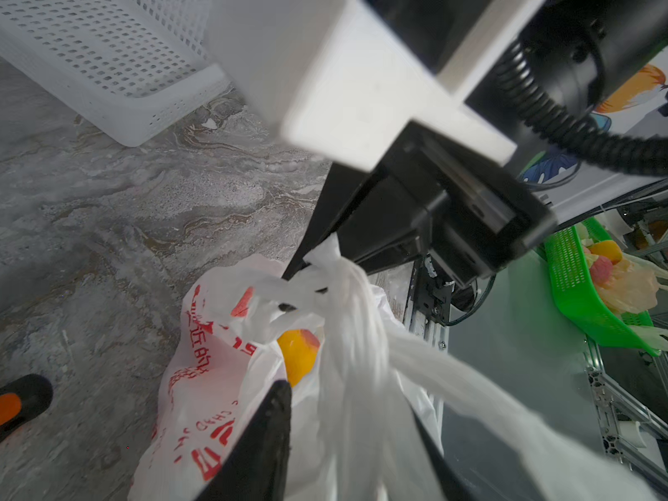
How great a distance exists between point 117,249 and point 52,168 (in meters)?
0.10

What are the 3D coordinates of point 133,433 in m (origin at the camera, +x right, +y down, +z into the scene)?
(-0.168, 0.144, 0.245)

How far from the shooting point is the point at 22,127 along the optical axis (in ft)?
0.94

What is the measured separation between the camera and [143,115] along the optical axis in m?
0.26

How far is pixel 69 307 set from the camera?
0.25m

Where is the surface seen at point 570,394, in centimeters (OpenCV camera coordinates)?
(48.4, 27.5, 58.3)

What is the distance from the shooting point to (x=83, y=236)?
0.912ft

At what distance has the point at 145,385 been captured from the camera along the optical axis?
0.26 meters

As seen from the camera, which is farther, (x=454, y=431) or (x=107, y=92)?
(x=454, y=431)

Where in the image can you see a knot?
[294,296]

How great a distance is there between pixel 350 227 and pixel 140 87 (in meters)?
0.41

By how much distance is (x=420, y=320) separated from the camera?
0.46 m

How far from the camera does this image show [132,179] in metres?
0.32

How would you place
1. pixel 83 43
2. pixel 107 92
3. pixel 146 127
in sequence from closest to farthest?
pixel 107 92 → pixel 146 127 → pixel 83 43

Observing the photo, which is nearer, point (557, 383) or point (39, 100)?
point (39, 100)

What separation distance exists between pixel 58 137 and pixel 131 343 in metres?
0.23

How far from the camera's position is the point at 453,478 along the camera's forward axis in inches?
2.35

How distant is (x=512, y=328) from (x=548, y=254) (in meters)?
0.34
